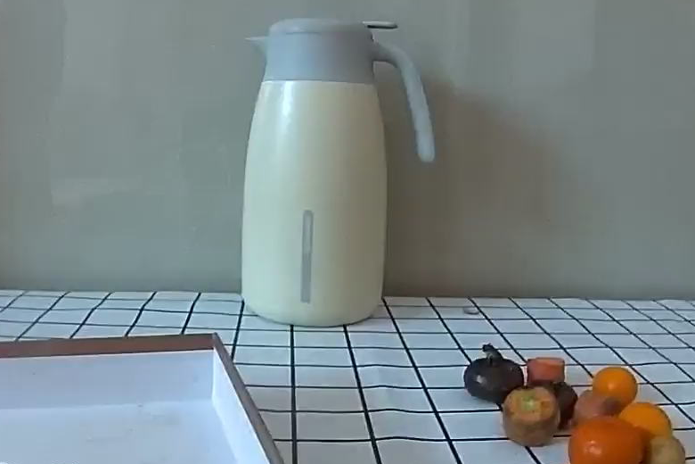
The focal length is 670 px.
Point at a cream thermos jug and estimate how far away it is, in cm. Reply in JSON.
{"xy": [314, 178], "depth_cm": 56.9}
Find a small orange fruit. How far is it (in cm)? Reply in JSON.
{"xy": [617, 383], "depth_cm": 43.8}
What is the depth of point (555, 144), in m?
0.695
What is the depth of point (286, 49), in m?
0.560
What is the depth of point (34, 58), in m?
0.658
